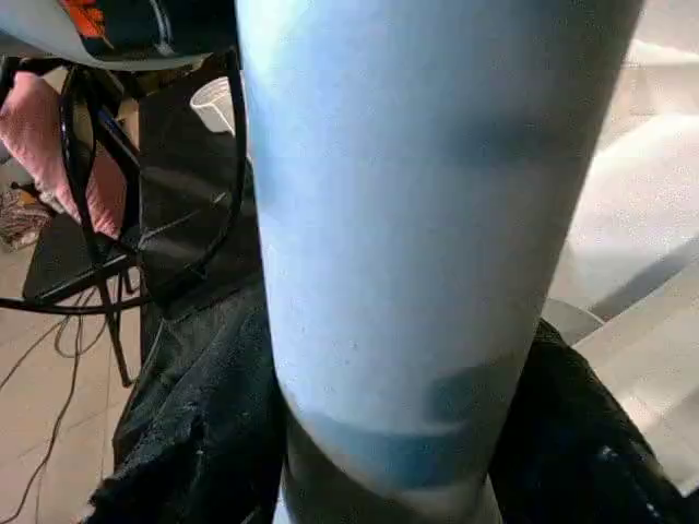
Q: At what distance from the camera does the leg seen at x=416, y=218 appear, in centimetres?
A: 4.8 centimetres
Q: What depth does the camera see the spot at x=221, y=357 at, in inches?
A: 2.8 inches
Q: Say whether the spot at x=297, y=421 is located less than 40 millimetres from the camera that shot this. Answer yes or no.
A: no
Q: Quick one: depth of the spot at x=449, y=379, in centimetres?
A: 6.0 centimetres
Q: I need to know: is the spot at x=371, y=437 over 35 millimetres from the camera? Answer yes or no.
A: yes
